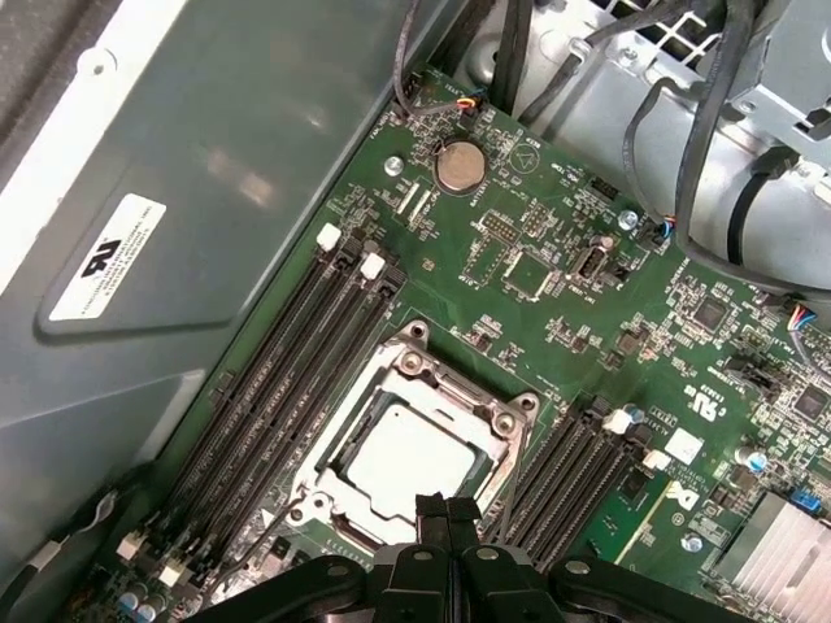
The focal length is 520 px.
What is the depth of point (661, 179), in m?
0.229
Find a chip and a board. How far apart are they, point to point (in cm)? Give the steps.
Chip: at (812, 403), depth: about 21.7 cm
Board: at (486, 256), depth: about 21.6 cm
Offset across the image: about 15.3 cm
Depth offset = 21.7 - 21.6 = 0.1 cm
Total distance = sqrt(offset across the image^2 + depth offset^2) = sqrt(15.3^2 + 0.1^2) = 15.3 cm
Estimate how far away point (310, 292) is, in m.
0.213
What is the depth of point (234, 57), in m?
0.104
